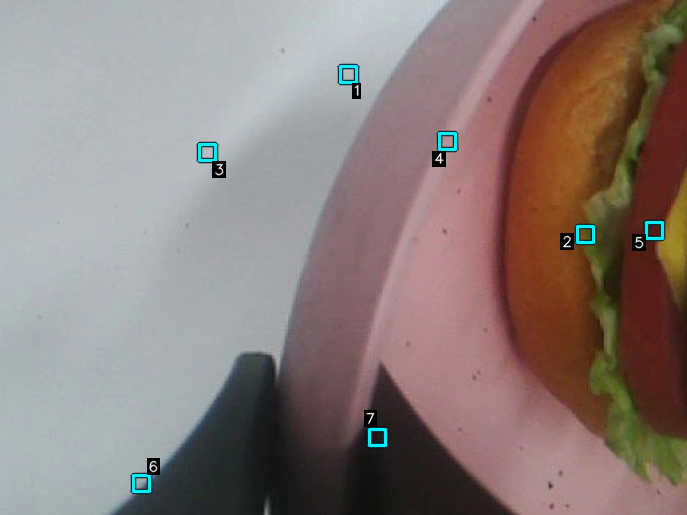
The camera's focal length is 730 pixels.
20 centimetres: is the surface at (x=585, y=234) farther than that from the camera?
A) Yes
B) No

B

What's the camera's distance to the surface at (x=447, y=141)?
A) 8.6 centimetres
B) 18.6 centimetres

A

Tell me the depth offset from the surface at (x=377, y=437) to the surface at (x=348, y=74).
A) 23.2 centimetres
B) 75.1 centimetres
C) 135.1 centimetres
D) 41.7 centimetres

A

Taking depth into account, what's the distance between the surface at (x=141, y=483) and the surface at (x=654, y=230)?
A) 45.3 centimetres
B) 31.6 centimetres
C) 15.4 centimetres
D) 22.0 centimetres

D

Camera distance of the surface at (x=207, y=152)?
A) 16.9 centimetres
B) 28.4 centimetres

B

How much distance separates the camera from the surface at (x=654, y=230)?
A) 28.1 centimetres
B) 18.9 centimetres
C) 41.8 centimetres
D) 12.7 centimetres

D

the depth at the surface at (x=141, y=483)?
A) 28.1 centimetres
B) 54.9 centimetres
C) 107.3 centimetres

A

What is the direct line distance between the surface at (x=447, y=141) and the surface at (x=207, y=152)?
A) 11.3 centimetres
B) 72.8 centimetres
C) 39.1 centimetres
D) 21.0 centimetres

D

